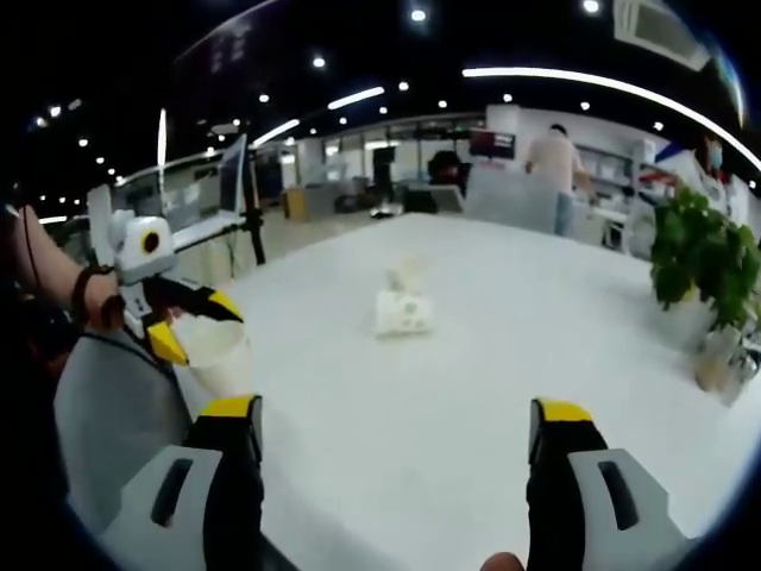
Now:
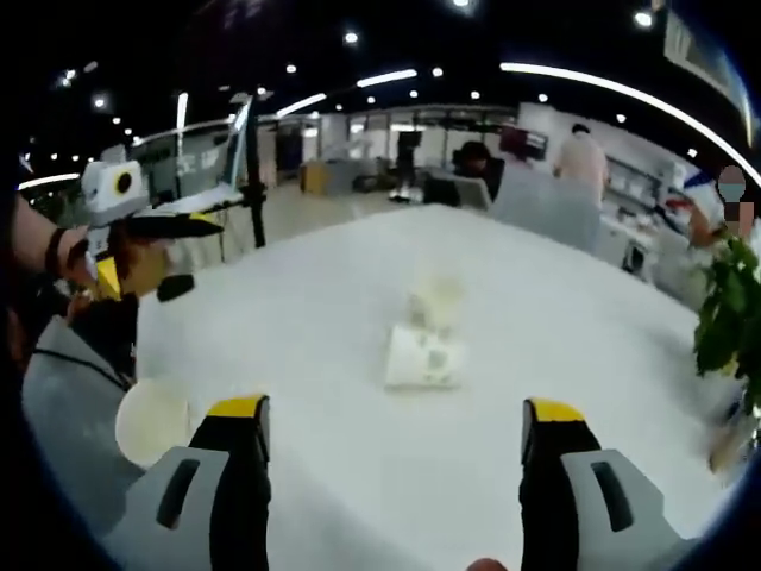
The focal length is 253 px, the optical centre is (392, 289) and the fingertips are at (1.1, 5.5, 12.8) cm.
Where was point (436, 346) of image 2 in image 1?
[409, 300]
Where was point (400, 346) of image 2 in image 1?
[383, 306]
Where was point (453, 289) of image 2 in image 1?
[422, 264]
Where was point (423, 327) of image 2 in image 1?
[398, 290]
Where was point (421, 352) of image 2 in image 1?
[398, 306]
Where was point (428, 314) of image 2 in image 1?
[401, 280]
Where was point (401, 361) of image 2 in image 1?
[384, 316]
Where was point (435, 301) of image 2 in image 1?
[406, 272]
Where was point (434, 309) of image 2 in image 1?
[405, 277]
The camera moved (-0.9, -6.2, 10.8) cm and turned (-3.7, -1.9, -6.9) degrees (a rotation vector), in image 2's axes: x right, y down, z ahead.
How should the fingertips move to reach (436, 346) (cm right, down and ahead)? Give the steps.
Same point in image 1: (409, 300)
Lens distortion: small
With the camera's turn undone = (409, 300) rotated by (3.7, 1.9, 6.9) degrees = (417, 286)
Parallax in y = 286 - 346 = -60 px
Pixels from centre = 286 - 289 = -3 px
Depth = (focal length * move down - pixels from centre * move ahead) / parallax = (253 * (-6.2) - (-3) * 10.8) / (-60) = (-1568.6 - (-32.4)) / (-60) = -1536.2 / (-60) = 25.6 cm
Right of the camera: about 4.6 cm
Down from the camera: about 5.9 cm
Offset = (right, down, depth) - fingertips = (4.6, 5.9, 25.6) - (1.1, 5.5, 12.8) = (3.5, 0.4, 12.8) cm
Is that point where the fingertips would close? no
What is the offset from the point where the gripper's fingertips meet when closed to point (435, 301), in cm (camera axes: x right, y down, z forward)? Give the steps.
Same point in image 1: (406, 272)
Lens distortion: small
With the camera's turn undone = (406, 272) rotated by (3.7, 1.9, 6.9) degrees = (417, 258)
Parallax in y = 258 - 301 = -43 px
Pixels from centre = 258 - 289 = -31 px
Depth = (focal length * move down - pixels from centre * move ahead) / parallax = (253 * (-6.2) - (-31) * 10.8) / (-43) = (-1568.6 - (-334.8)) / (-43) = -1233.8 / (-43) = 28.7 cm
Right of the camera = (x - centre x) * depth / focal length = (435 - 392) * 28.7 / 253 = 4.9 cm
Down from the camera = (y - centre y) * depth / focal length = (301 - 289) * 28.7 / 253 = 1.4 cm
Offset = (right, down, depth) - fingertips = (4.9, 1.4, 28.7) - (1.1, 5.5, 12.8) = (3.8, -4.1, 15.9) cm
Is that point where the fingertips would close? no
